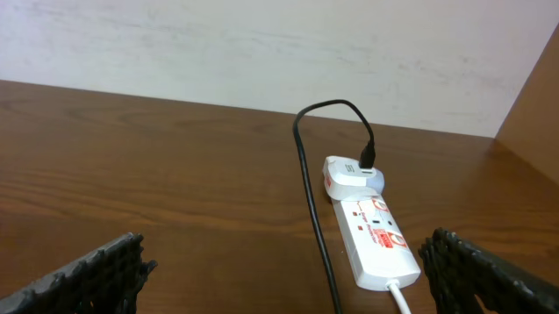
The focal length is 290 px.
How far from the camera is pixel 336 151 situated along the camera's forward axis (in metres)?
0.496

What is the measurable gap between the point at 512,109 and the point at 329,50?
43.0 centimetres

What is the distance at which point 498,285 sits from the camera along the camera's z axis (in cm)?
6.4

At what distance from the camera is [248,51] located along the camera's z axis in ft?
1.788

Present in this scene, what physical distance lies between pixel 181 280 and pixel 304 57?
0.450 m

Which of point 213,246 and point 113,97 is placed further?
point 113,97

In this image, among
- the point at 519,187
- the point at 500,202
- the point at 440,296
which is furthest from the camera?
the point at 519,187

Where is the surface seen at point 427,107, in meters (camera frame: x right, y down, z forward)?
(0.324, -0.108, 0.621)

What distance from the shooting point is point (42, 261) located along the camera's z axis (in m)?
0.255

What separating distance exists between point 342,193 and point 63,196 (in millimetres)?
330

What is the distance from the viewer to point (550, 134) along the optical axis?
529mm

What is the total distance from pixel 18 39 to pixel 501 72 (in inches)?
37.08

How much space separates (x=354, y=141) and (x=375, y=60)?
0.173 m

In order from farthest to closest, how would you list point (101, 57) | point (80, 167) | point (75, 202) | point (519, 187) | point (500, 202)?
point (101, 57) → point (519, 187) → point (500, 202) → point (80, 167) → point (75, 202)

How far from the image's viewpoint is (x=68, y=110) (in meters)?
0.498

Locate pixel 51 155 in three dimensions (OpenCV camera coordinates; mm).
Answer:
(-315, -2, 387)

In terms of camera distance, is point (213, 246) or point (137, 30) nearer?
point (213, 246)

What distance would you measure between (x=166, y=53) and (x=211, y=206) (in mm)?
352

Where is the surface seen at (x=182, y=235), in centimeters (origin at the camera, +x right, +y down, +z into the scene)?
(-10.3, 8.3, 29.9)

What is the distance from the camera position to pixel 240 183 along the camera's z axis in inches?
15.20

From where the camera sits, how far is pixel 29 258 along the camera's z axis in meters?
0.257

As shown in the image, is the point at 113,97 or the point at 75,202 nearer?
the point at 75,202

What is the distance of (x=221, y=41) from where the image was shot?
0.533 meters
